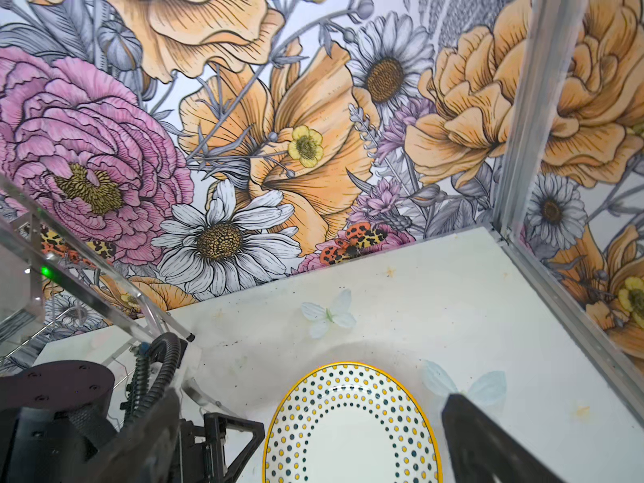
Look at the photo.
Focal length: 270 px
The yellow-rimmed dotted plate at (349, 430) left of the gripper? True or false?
False.
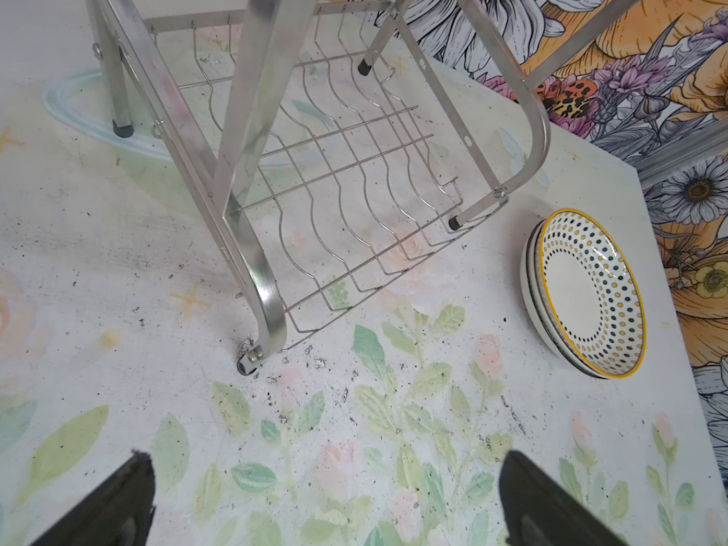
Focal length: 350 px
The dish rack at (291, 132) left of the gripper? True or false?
True.
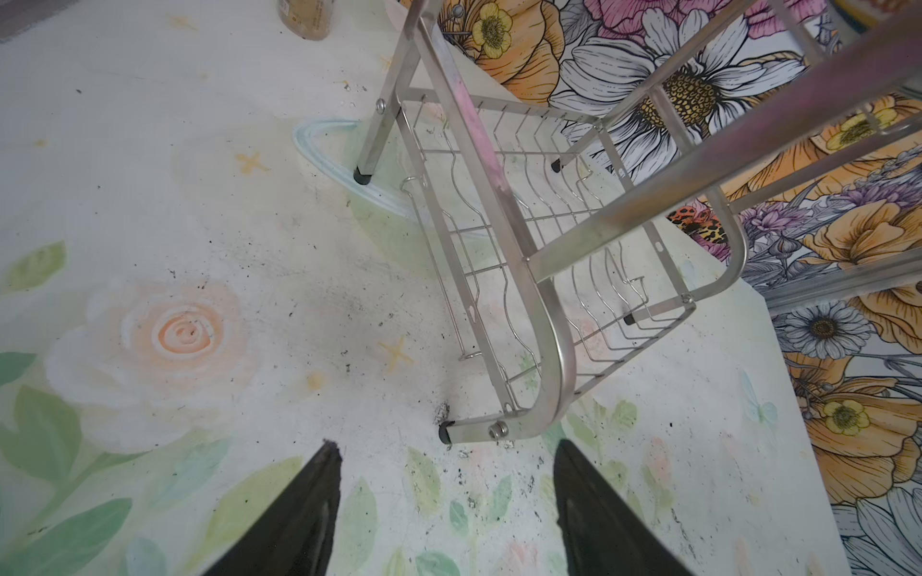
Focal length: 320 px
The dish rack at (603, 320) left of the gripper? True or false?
False.
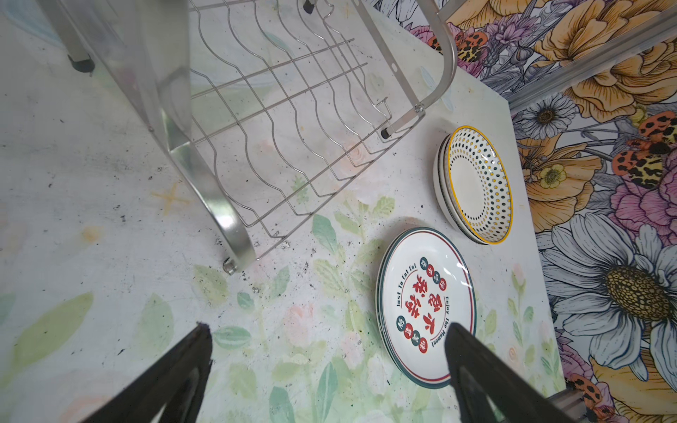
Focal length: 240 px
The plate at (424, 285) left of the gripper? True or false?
False.
